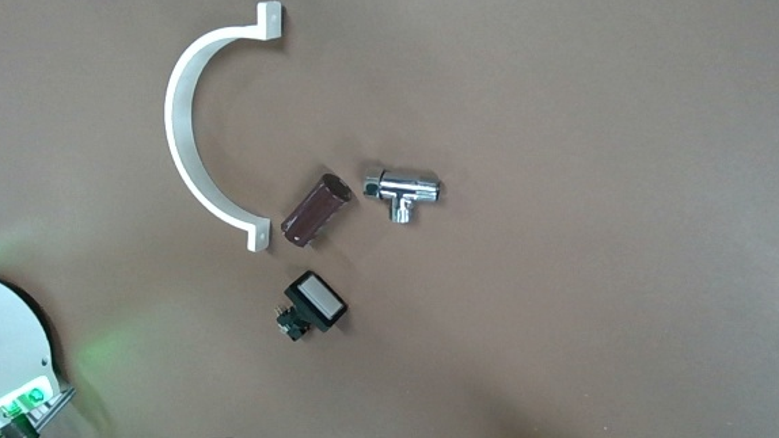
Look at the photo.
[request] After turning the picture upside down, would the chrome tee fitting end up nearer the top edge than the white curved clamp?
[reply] yes
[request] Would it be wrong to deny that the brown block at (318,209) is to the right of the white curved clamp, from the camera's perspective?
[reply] yes
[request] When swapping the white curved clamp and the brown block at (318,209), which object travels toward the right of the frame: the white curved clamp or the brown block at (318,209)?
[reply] the white curved clamp
